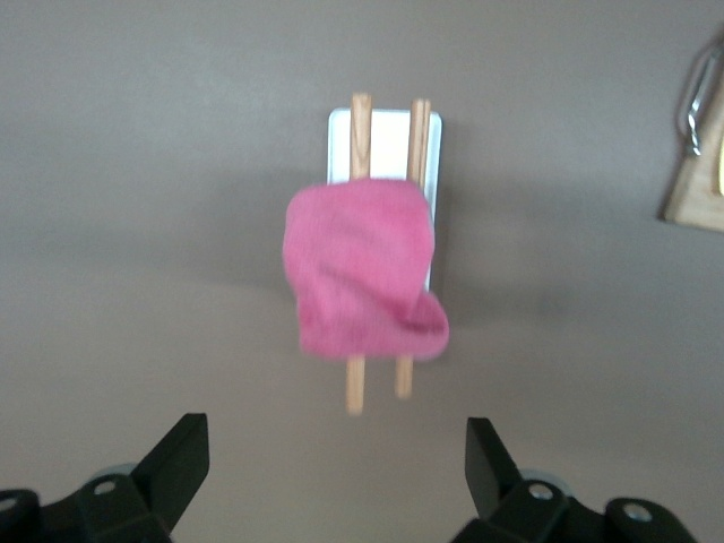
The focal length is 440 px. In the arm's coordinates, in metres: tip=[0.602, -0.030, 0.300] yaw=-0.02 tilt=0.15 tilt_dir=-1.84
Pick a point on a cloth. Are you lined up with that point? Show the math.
Cloth: pixel (358, 248)
Going straight down, the gripper lands at: (356, 330)
Gap right in the picture ≈ 0.001 m
Gap up in the picture ≈ 0.049 m
Picture right, in the arm's axes = (cos(yaw), sin(yaw)) = (cos(-0.02), sin(-0.02)) = (1.000, -0.020)
Picture up, in the arm's axes = (-sin(yaw), cos(yaw)) = (0.020, 1.000)
Move = gap right × picture right + gap up × picture up = 0.001 × (1.000, -0.020) + 0.049 × (0.020, 1.000) = (0.002, 0.049) m
New position = tip + move = (0.602, -0.030) + (0.002, 0.049) = (0.604, 0.019) m
Length of the move = √(0.002² + 0.049²) = 0.049 m
Lined up (within 0.02 m)? 0.049 ≥ 0.02, so no
